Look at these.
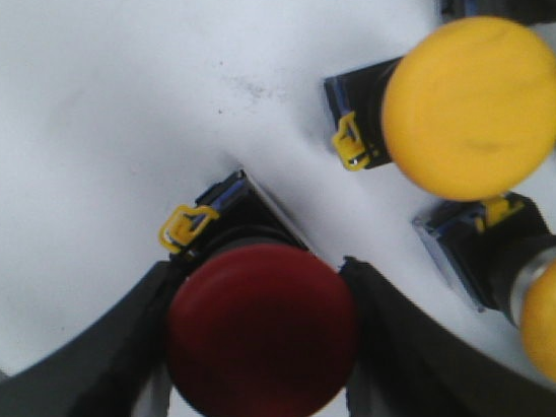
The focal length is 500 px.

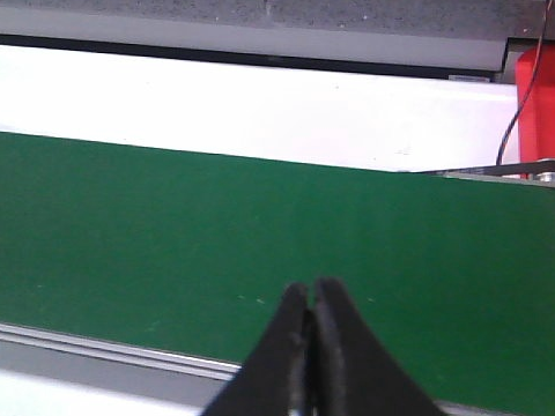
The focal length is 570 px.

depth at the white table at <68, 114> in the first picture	168 mm
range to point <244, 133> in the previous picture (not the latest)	176 mm
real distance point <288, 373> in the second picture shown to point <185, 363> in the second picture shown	246 mm
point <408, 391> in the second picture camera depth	75 mm
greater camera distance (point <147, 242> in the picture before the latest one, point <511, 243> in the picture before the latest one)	Point <147, 242> in the picture before the latest one
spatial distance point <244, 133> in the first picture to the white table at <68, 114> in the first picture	61 mm
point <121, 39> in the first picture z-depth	164 mm
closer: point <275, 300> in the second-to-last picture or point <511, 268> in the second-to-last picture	Point <275, 300> in the second-to-last picture
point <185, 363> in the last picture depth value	314 mm
